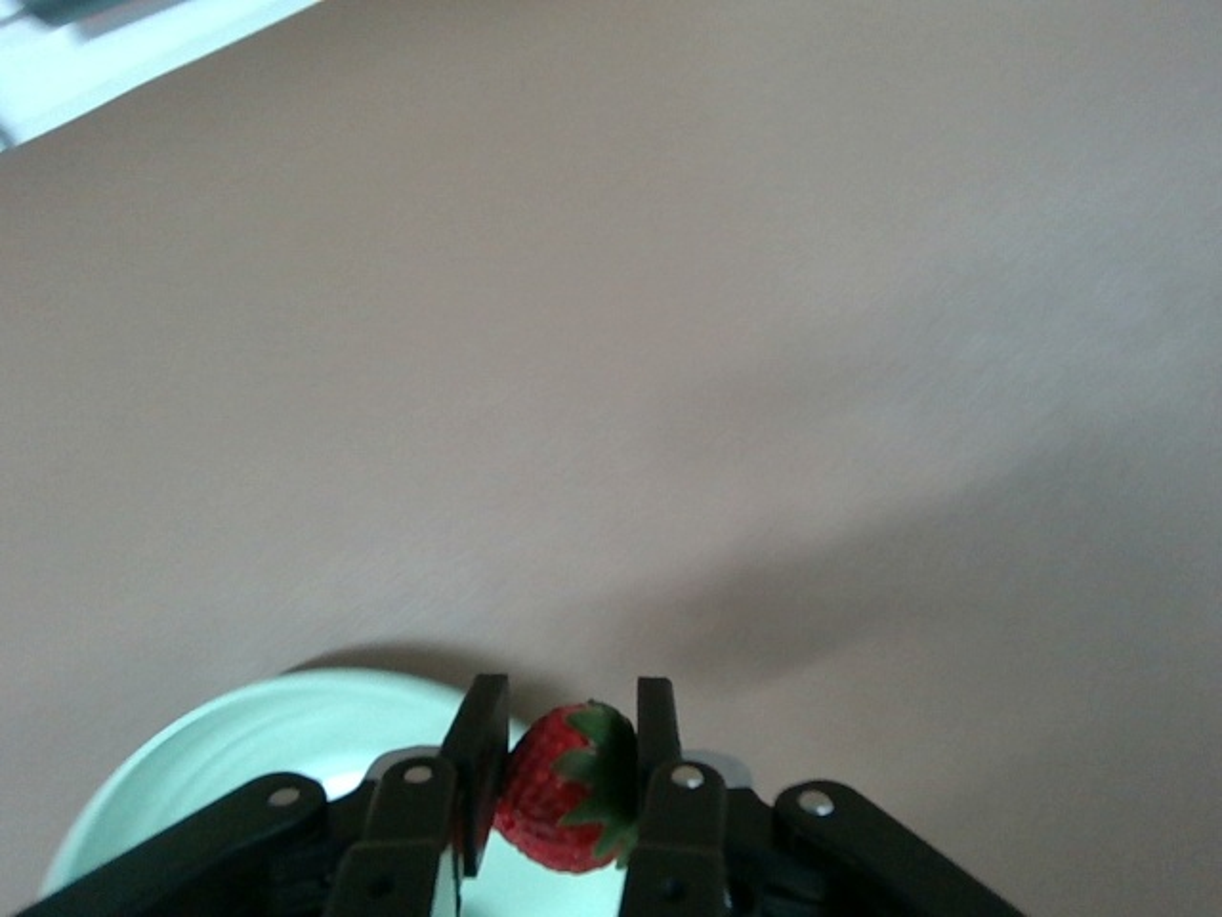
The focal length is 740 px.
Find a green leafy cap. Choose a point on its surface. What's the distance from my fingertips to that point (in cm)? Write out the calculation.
Where the fingertips would meet: pixel (570, 746), depth ≈ 16.4 cm
Green leafy cap: pixel (613, 768), depth ≈ 14.4 cm
Forward = object depth - fingertip depth = 14.4 - 16.4 = -2.0 cm
Right of the fingertips ≈ 1.0 cm
Down from the fingertips ≈ -0.4 cm
Distance = √(forward² + right² + down²) = √((-2.0)² + 1.0² + (-0.4)²) = 2.3 cm
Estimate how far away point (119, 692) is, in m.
0.258
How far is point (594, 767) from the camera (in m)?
0.141
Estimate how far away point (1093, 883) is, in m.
0.225
